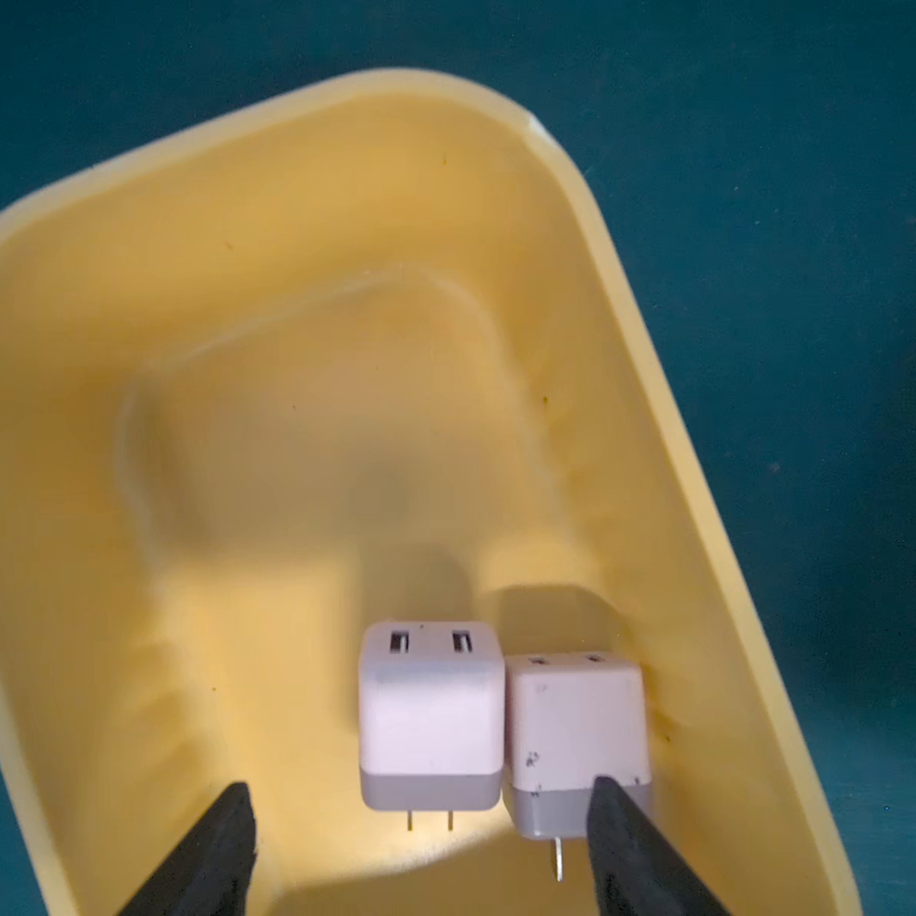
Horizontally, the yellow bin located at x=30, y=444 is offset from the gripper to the left.
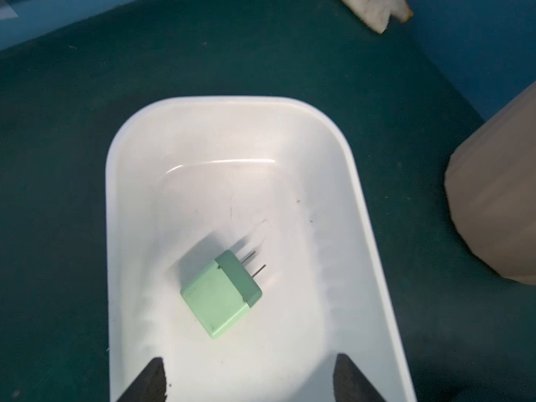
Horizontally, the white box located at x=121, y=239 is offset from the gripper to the left.
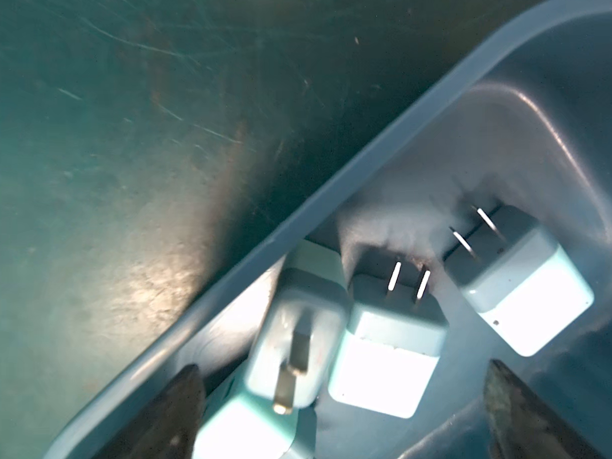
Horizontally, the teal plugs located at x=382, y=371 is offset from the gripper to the right.
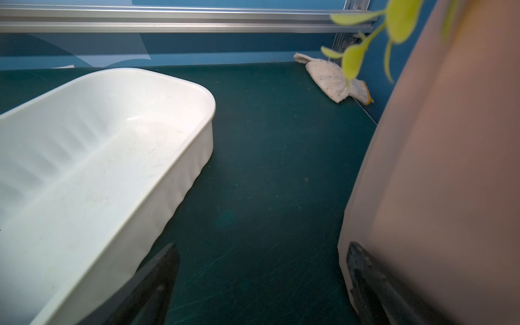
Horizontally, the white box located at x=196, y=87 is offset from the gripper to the left.
